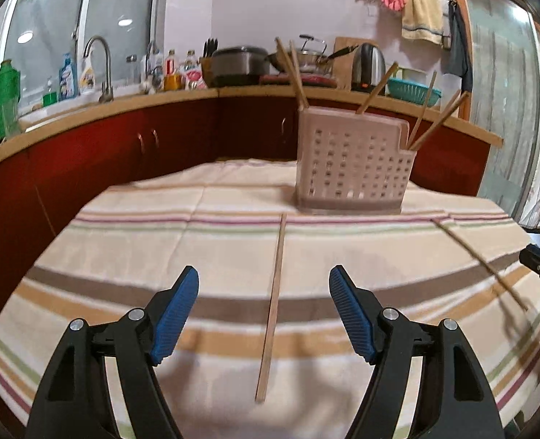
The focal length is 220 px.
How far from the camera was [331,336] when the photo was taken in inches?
6.41

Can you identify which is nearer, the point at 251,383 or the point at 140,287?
the point at 251,383

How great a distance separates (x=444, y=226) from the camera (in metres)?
0.294

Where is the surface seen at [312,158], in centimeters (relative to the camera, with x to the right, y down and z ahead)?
(5.5, -7.9, 28.2)

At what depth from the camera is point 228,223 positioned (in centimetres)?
29.7

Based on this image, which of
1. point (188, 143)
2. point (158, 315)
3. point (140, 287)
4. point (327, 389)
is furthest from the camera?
point (188, 143)

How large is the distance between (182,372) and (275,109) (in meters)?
0.836

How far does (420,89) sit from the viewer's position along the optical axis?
26.16 inches

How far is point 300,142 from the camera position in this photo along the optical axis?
0.956 feet

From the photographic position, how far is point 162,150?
0.697 metres

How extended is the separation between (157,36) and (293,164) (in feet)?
4.522

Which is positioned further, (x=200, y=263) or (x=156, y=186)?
(x=156, y=186)

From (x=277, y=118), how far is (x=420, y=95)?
0.644 metres

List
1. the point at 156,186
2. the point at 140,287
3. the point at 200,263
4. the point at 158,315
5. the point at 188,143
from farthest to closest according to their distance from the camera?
1. the point at 188,143
2. the point at 156,186
3. the point at 200,263
4. the point at 140,287
5. the point at 158,315

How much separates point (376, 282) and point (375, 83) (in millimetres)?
805

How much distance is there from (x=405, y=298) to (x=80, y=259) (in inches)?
15.34

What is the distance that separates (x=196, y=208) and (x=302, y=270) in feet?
0.621

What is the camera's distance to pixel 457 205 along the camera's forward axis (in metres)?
0.368

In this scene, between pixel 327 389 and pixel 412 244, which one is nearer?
pixel 327 389

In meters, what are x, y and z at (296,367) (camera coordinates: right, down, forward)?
(0.020, 0.111, 0.140)

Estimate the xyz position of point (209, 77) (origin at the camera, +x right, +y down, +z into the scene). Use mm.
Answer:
(-322, -757, 985)

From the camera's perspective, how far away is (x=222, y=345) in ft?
0.506

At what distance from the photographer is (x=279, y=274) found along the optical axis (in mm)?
223
